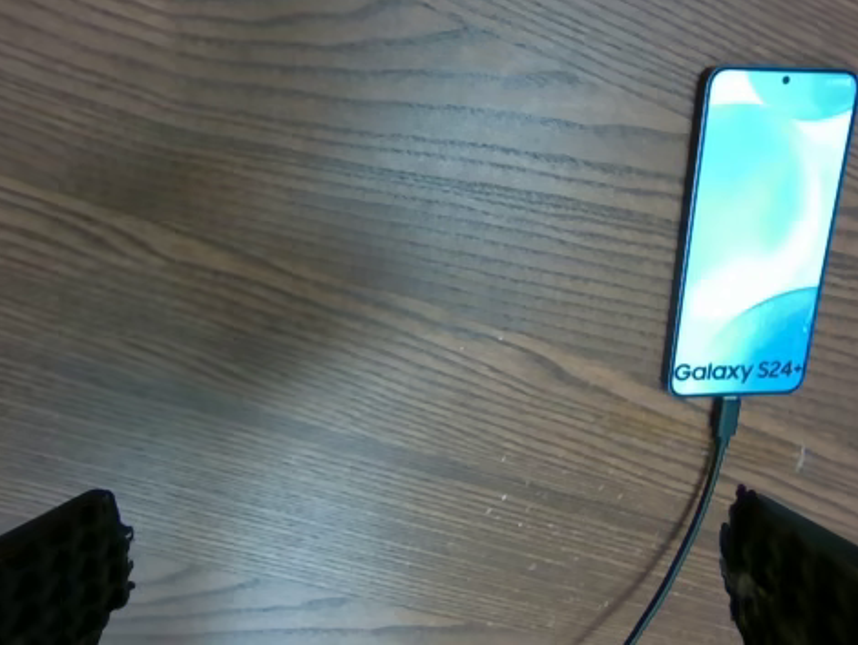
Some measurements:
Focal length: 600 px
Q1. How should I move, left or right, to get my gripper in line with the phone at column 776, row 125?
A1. right

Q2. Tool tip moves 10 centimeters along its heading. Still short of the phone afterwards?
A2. yes

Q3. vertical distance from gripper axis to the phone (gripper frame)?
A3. up 3.2 centimeters

